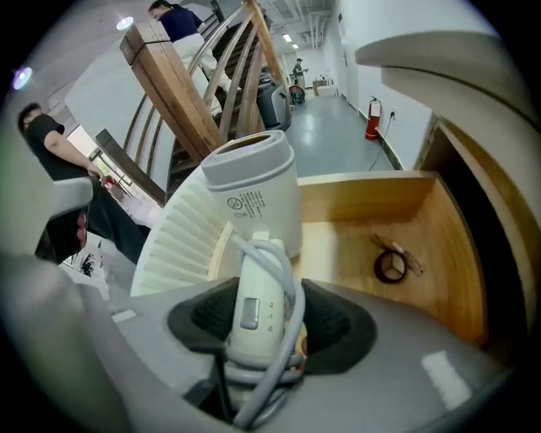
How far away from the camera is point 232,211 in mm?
90

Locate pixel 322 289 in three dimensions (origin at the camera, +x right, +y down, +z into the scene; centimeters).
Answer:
(3.1, 4.5, 6.9)

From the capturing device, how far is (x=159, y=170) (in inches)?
53.41

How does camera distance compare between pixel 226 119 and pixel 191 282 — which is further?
pixel 226 119

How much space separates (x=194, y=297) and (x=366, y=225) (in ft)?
0.837

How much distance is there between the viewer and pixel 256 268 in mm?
84

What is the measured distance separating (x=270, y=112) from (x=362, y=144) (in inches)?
48.41

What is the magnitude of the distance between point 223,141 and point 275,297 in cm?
80.8

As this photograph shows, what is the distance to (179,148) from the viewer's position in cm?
142.6

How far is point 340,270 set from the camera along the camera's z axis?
18.0 centimetres

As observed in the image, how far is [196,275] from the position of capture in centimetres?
12.2

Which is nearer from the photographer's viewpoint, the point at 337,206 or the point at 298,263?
the point at 337,206

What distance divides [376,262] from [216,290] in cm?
22.3

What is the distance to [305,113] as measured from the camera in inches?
83.39

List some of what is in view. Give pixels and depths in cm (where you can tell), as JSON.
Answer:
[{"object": "open wooden drawer", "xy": [355, 246], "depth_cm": 18.9}, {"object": "small dark ring", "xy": [390, 266]}, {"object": "white hair dryer", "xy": [254, 204], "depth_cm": 8.4}]

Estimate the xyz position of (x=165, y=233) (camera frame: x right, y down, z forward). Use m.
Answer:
(-0.095, 0.015, 0.094)

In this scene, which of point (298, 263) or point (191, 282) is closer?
point (191, 282)

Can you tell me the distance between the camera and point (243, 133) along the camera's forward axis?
1.071m
